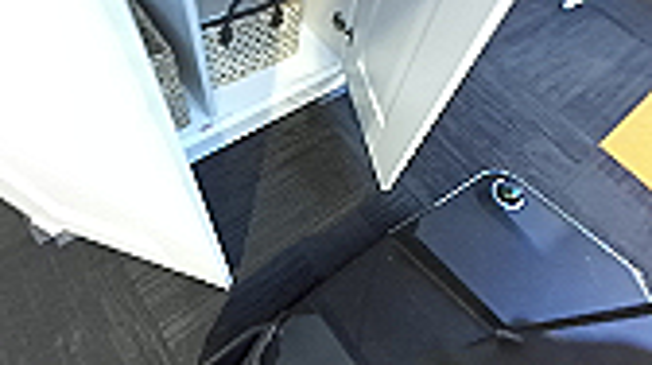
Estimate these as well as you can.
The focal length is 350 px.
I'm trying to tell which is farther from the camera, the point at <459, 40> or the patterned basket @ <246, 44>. The patterned basket @ <246, 44> is farther.
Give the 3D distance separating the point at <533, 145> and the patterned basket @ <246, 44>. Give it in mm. Looks like 854 millimeters.
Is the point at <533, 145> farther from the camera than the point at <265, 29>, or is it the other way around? the point at <533, 145>
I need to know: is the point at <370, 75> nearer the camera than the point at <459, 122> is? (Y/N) Y.
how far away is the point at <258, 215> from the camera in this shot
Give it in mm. Depth: 802 millimeters.
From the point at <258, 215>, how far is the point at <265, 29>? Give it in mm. ~438 millimeters
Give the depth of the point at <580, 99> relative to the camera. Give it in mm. 1139 millimeters from the camera.
